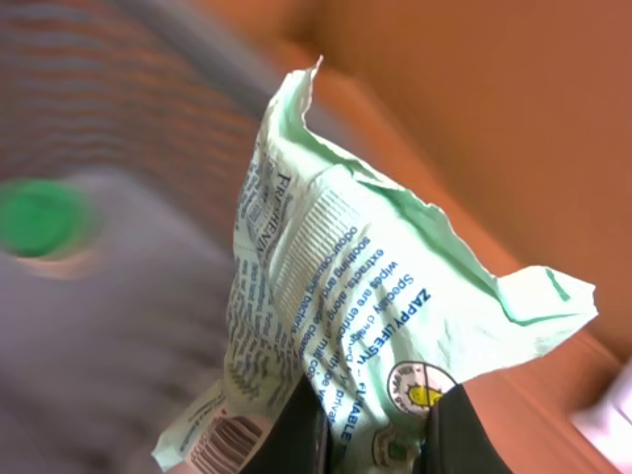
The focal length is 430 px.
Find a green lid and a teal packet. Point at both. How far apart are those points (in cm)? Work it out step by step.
Green lid: at (33, 212), depth ≈ 34.9 cm
Teal packet: at (373, 311), depth ≈ 7.3 cm
Difference in the image plane ≈ 27.1 cm
Depth difference = 34.9 − 7.3 = 27.6 cm
Straight-line distance = √(difference in the image plane² + depth difference²) = √(27.1² + 27.6²) = 38.7 cm
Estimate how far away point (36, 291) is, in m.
0.401
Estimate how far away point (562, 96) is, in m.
0.480
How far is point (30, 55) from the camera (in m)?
0.312
